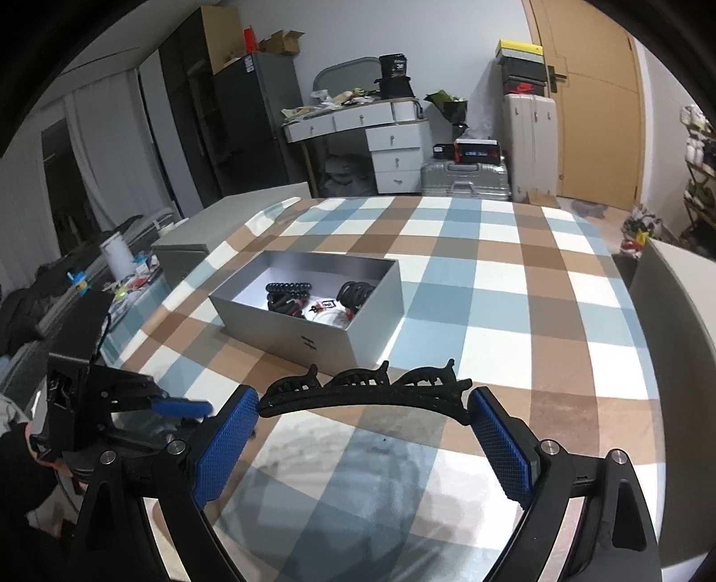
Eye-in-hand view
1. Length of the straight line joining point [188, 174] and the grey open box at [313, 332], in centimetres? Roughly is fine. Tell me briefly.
Roughly 312cm in a straight line.
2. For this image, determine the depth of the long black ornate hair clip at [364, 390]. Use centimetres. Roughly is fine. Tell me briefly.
11cm.
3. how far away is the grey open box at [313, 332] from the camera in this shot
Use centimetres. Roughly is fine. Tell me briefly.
Looks like 20cm.
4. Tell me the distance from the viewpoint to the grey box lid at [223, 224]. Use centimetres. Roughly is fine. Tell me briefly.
Approximately 58cm.
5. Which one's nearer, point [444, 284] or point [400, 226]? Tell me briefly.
Point [444, 284] is closest.
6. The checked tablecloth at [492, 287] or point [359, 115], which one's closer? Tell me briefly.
It's the checked tablecloth at [492, 287].
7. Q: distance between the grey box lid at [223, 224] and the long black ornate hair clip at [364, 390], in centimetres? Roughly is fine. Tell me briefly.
60cm
